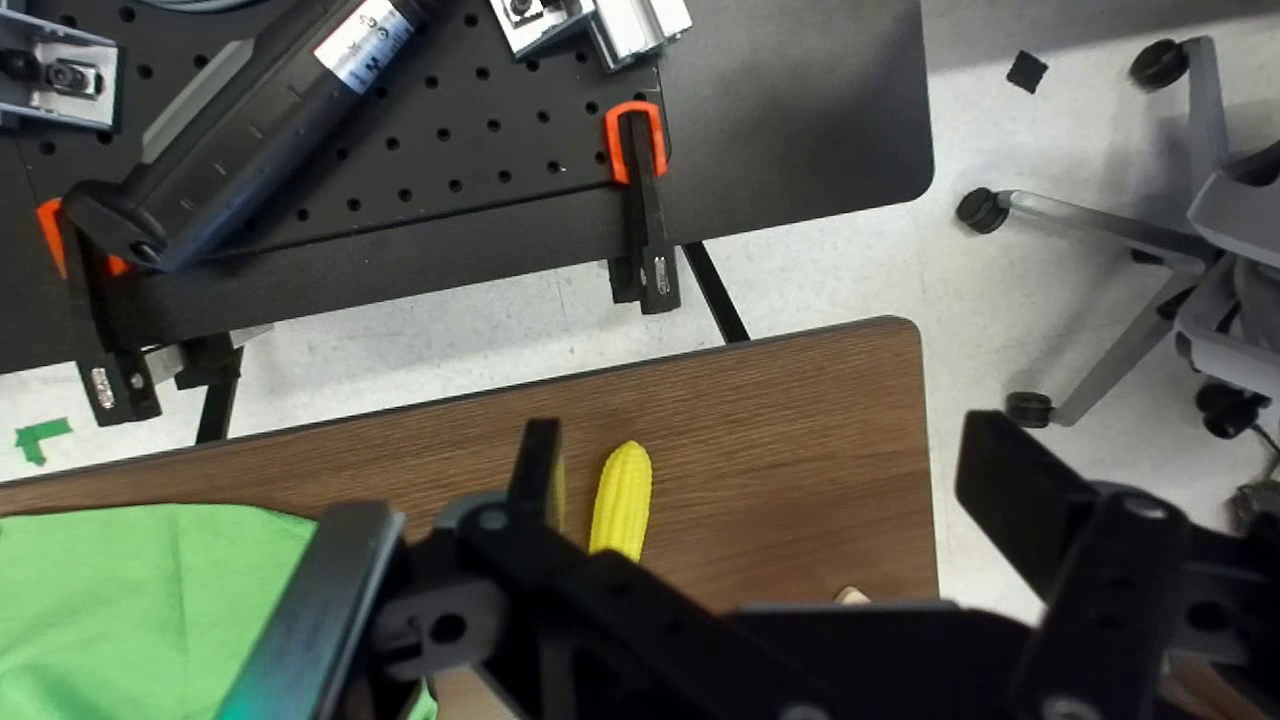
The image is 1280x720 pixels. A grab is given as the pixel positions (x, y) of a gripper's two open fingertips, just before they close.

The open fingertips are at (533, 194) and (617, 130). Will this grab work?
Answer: No

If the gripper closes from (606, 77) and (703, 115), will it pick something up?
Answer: No

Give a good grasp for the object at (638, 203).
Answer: [[611, 214], [672, 205]]

